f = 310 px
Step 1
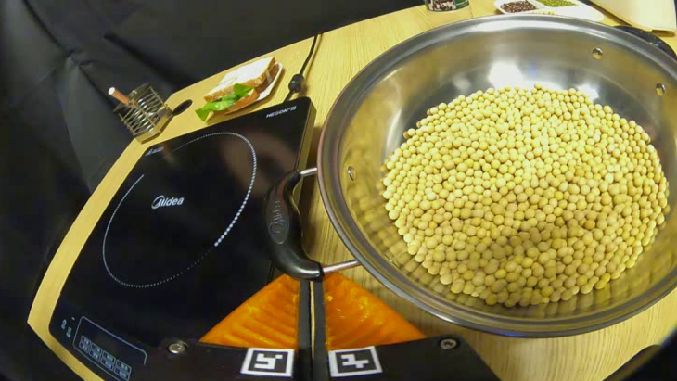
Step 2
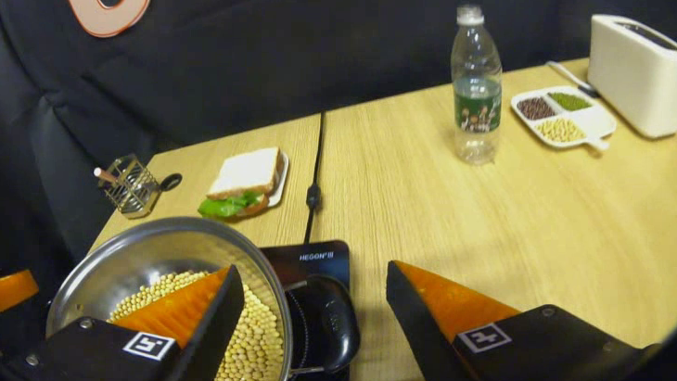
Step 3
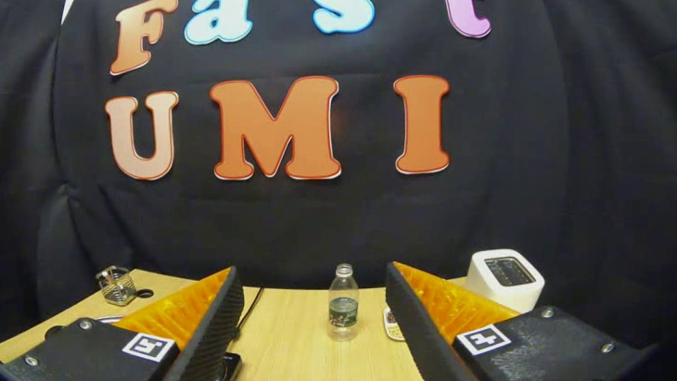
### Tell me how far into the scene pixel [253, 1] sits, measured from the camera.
Somewhere near 26.6 in.

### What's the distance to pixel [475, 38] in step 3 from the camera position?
It's roughly 27.2 in from the lens.

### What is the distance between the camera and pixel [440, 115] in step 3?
Pixel [440, 115] in step 3 sits about 29.0 in away.

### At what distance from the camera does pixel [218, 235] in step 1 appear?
7.9 in.

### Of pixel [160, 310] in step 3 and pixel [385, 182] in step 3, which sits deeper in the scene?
Pixel [385, 182] in step 3.

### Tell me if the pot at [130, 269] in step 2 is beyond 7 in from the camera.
yes

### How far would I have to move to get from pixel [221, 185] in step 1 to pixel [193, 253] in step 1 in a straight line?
About 2.8 in.

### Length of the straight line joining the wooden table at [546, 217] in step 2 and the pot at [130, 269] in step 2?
18.1 in or so.

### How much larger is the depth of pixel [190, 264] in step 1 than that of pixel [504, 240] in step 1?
My estimate is 1.4 in.

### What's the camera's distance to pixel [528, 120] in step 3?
I'd estimate 28.9 in.

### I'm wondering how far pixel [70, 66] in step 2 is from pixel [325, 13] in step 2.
It comes to 27.5 in.

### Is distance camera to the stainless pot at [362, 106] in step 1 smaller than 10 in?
yes

